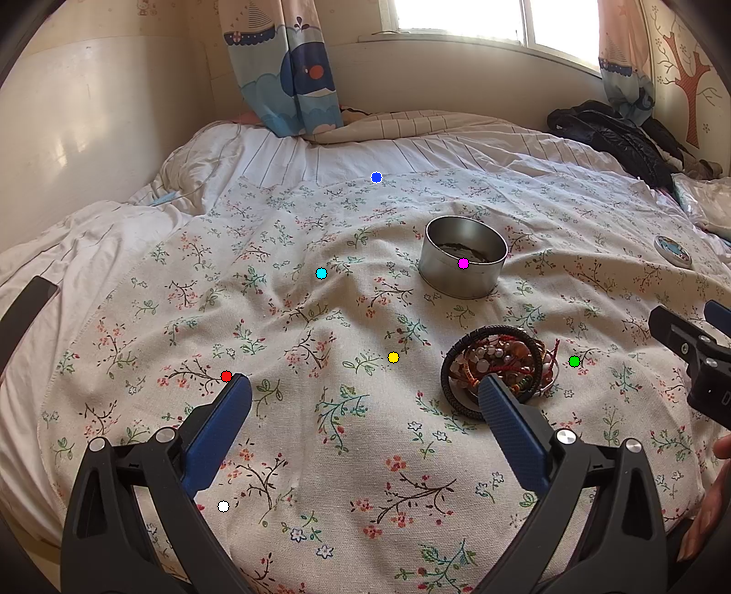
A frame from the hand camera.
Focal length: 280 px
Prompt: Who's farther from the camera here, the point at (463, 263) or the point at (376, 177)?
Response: the point at (376, 177)

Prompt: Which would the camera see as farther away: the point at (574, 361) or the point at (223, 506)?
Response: the point at (574, 361)

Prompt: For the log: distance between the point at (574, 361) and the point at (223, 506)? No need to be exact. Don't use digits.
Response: twelve inches

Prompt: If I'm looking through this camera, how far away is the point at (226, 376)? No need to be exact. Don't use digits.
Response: nine inches

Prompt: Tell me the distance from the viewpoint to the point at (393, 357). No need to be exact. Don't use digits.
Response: nine inches

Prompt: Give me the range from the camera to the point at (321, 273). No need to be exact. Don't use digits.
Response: thirteen inches

